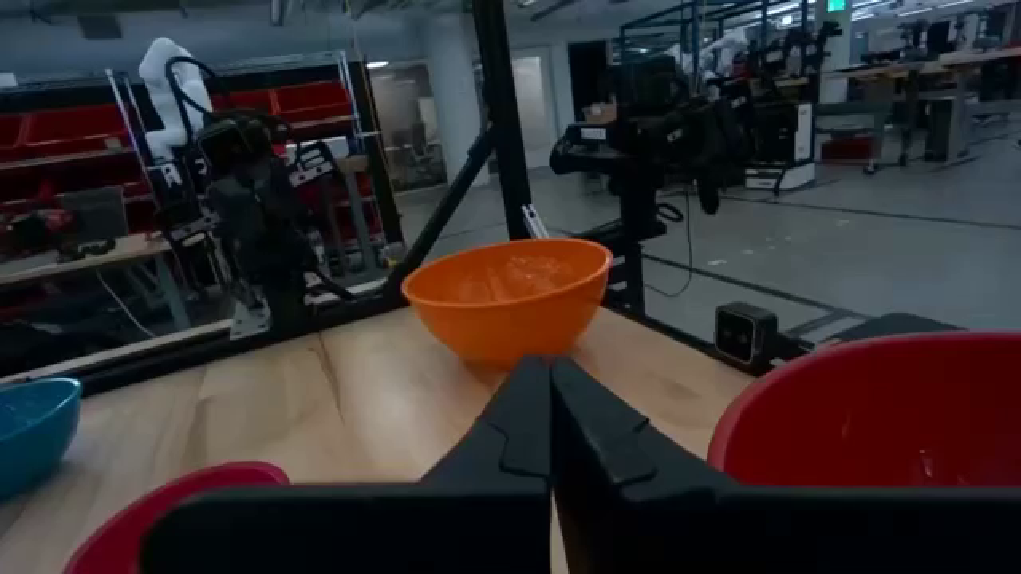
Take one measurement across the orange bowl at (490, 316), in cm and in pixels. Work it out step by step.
Physical size ≈ 18.0 cm
Edges: (426, 325), (607, 277)
Apparent size = √((607 − 426)² + (325 − 277)²) = 187 px
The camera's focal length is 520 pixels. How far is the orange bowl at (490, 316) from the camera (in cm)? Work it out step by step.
Depth = focal length × physical size / apparent size = 520 × 18.0 / 187 = 50.1 cm
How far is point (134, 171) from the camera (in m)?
3.466
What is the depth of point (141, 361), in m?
0.691
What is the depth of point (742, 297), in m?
2.581
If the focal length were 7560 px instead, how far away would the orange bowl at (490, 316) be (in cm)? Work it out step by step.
Depth = focal length × physical size / apparent size = 7560 × 18.0 / 187 = 727.7 cm
